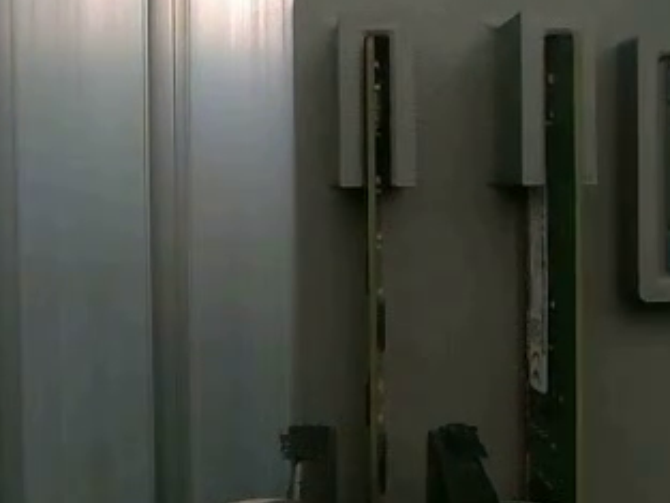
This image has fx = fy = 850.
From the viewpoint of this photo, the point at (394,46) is 0.16 metres away.
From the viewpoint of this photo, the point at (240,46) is 0.19 metres away.
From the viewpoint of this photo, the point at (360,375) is 0.19 metres away.
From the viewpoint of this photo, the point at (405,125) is 0.17 metres away.
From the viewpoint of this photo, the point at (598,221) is 0.19 metres away.
